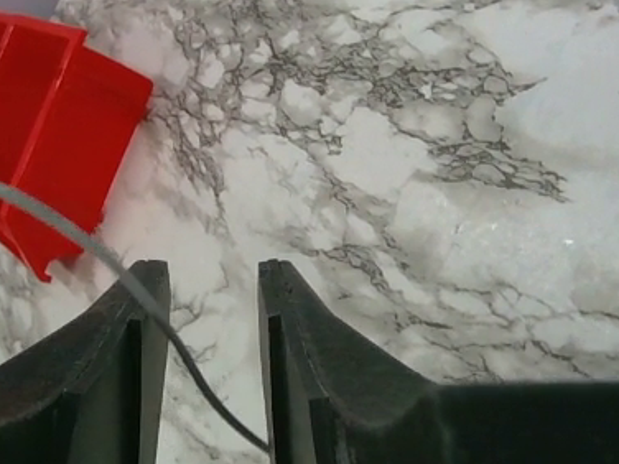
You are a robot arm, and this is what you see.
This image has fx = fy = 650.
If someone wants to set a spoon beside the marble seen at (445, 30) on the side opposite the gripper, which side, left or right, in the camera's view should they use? Right
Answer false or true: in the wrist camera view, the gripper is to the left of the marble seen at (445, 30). True
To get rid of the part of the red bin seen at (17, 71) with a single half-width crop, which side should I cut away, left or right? Left
